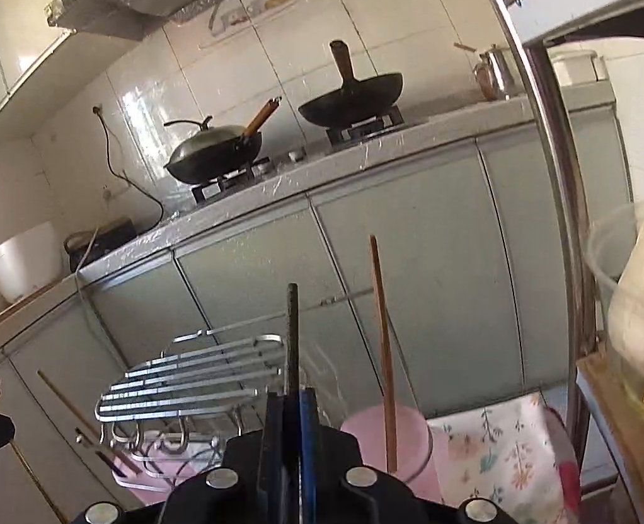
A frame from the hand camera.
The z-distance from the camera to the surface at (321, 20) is 1.20m.
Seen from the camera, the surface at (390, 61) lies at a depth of 1.22m.
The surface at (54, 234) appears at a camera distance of 1.20m.
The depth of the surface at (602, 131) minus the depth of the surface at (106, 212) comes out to -0.90m.
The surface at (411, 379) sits 0.99m from the camera.
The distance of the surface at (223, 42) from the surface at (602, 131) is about 1.27m.
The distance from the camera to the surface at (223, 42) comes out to 1.27m.
